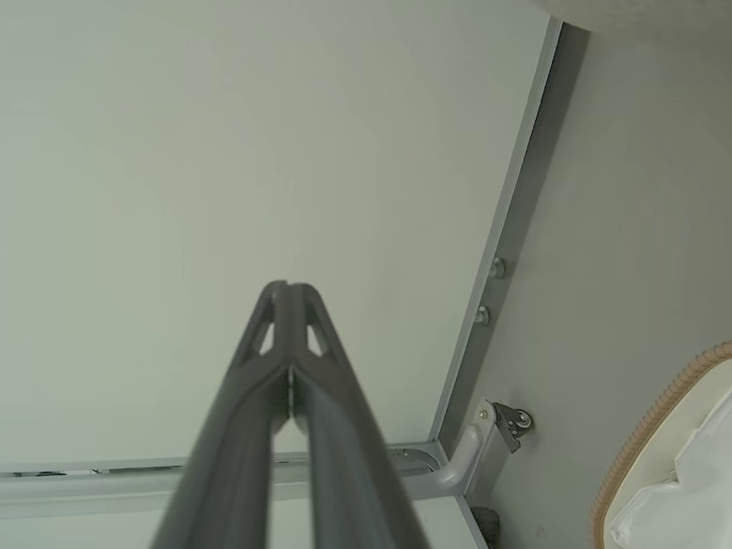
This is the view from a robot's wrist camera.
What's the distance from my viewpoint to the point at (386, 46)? 23.3 inches
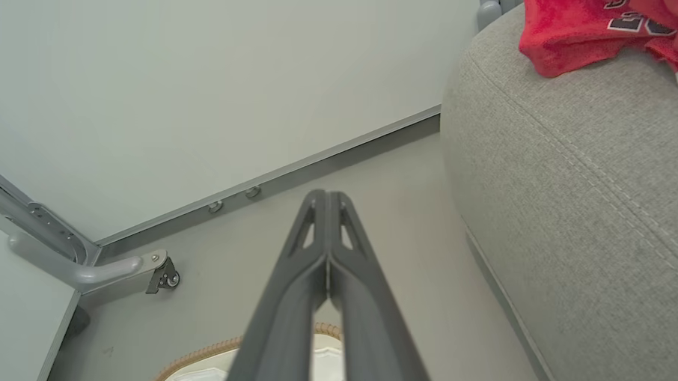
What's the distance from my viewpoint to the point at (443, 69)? 26.7 inches
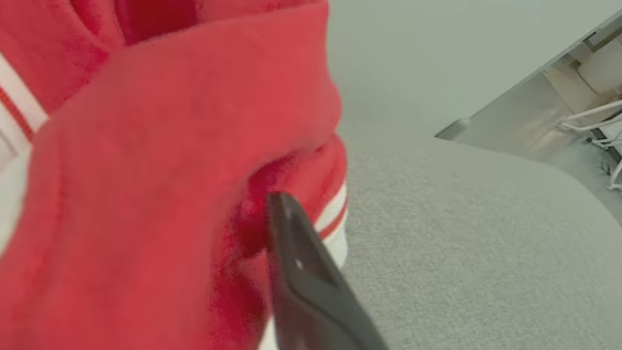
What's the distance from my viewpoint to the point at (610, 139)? 136.4 inches
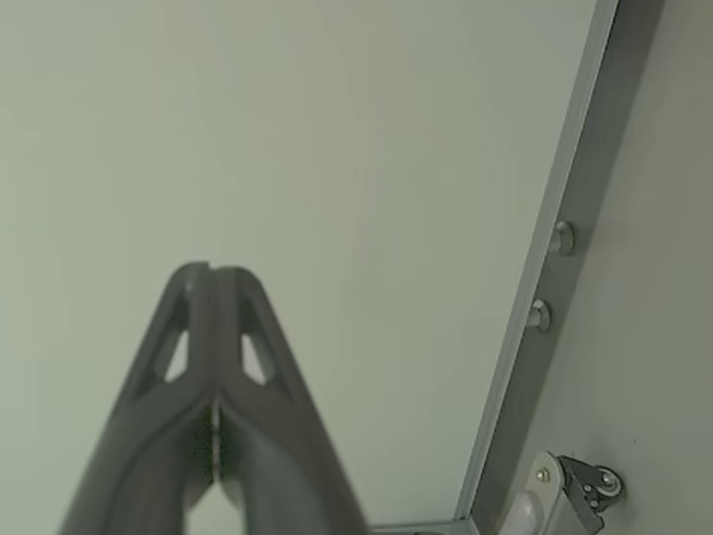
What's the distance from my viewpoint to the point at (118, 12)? 22.8 inches
